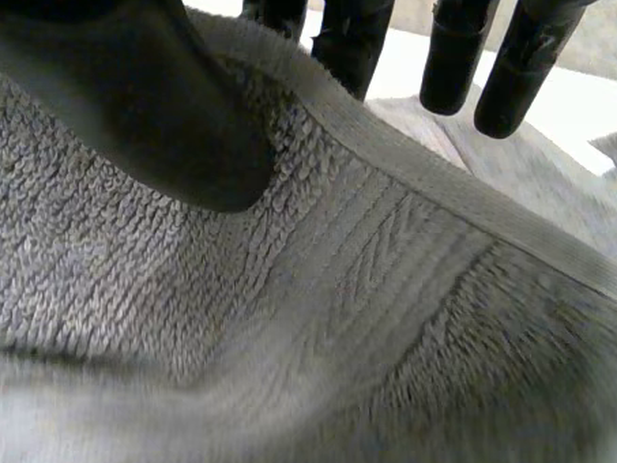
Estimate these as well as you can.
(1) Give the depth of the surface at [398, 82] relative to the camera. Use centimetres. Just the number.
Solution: 52.0
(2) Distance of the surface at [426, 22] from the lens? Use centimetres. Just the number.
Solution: 66.4
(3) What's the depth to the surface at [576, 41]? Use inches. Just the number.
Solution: 23.1
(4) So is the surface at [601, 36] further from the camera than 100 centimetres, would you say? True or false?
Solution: False
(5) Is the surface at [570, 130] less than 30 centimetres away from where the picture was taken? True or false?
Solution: False
